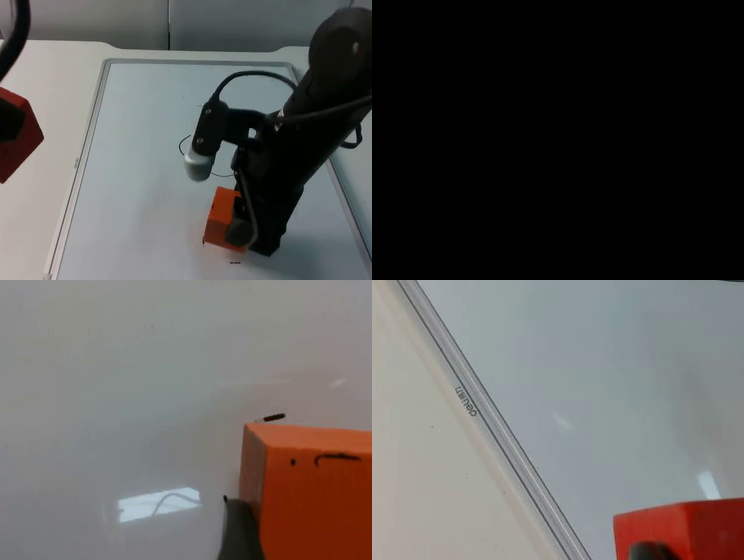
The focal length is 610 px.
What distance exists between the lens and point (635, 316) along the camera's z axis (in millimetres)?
404

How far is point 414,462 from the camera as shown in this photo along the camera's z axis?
1.203 ft

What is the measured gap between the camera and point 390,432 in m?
0.373

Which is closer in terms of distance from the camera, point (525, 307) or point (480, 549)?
point (480, 549)

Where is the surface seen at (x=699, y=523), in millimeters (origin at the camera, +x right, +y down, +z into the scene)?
(26, 19, 111)

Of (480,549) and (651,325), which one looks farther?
(651,325)

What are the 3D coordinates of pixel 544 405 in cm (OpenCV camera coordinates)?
(-0.8, -0.9, 38.0)

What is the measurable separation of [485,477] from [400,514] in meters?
0.052

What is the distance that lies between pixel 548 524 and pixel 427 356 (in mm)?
131

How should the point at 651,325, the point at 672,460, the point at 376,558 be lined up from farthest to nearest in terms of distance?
the point at 651,325
the point at 672,460
the point at 376,558

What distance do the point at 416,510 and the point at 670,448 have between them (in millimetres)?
154

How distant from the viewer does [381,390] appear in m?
0.382

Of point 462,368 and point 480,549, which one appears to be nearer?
point 480,549

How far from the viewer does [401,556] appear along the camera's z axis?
1.139 feet

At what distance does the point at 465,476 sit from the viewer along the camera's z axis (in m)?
0.365

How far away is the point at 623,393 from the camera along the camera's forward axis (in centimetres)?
38.5

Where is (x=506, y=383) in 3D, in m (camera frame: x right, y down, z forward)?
(-0.032, -0.023, 0.384)

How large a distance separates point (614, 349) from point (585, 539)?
123 millimetres

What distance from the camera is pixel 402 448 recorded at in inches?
14.55

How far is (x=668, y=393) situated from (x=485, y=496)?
0.130 m

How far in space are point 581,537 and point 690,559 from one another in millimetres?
246

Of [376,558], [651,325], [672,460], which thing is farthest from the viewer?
[651,325]

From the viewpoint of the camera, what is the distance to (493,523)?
35.6cm
